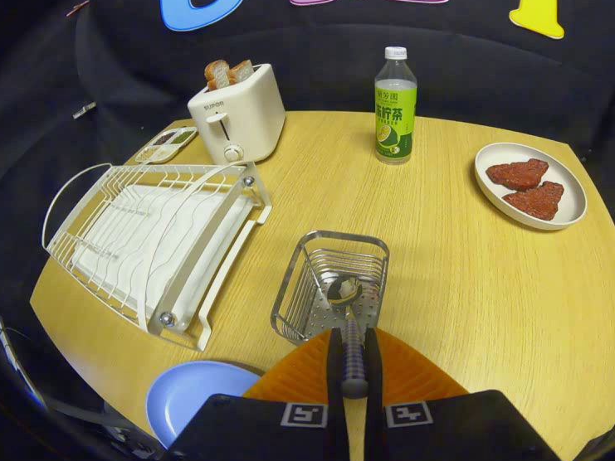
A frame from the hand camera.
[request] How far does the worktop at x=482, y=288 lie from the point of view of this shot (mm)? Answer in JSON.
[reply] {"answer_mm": 245}
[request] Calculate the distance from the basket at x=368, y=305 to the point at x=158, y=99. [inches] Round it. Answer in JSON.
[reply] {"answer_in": 38}
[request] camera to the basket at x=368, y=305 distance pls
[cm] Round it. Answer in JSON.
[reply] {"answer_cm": 26}
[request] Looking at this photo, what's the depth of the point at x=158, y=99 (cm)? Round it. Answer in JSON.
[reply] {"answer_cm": 73}
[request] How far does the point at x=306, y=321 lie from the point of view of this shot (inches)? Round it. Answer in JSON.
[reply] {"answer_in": 10}
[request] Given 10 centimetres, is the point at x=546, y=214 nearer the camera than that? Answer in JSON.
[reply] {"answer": false}
